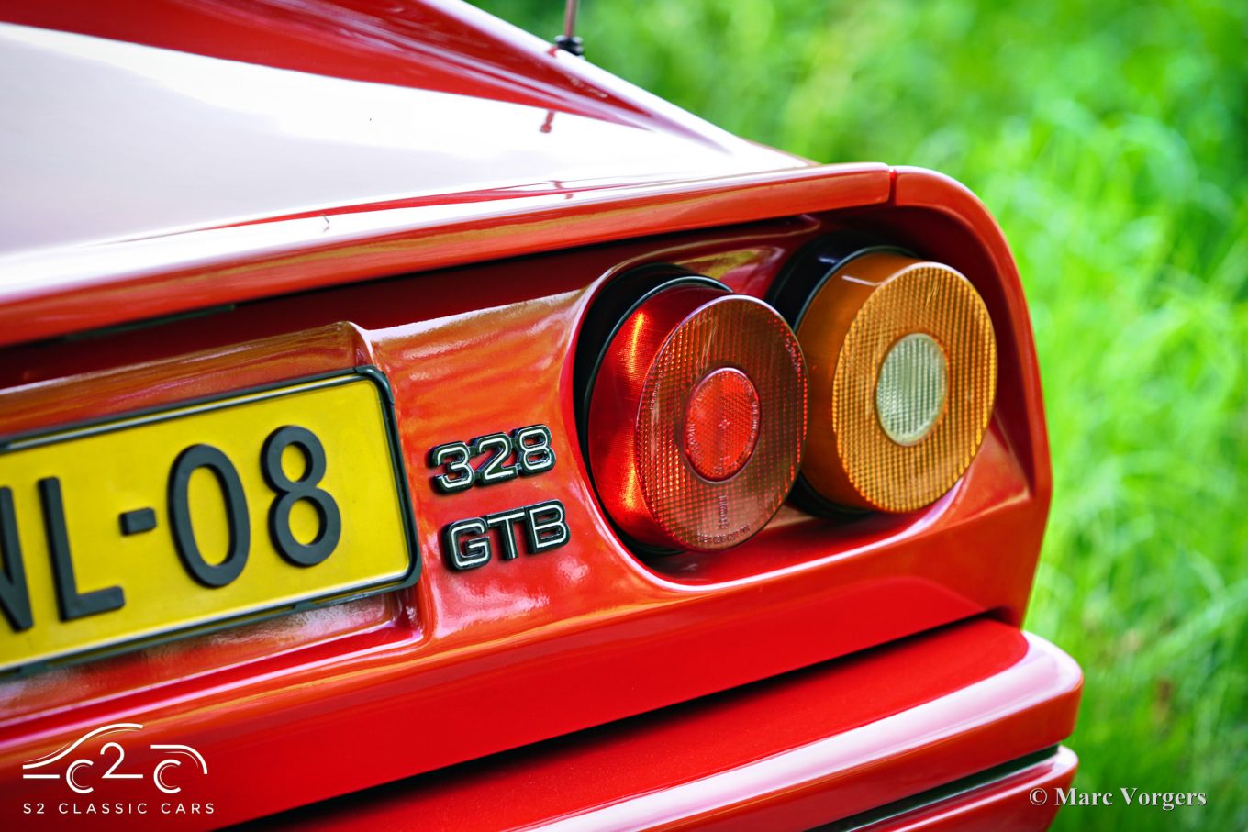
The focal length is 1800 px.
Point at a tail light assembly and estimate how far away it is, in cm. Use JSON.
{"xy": [782, 393], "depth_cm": 104.0}
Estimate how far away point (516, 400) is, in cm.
99.3
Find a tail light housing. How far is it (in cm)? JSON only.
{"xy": [696, 416], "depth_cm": 100.6}
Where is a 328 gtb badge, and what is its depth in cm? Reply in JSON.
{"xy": [492, 471], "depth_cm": 98.6}
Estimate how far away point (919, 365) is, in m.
1.086
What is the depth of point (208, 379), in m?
0.919
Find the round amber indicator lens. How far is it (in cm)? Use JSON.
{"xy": [895, 382], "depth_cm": 108.0}
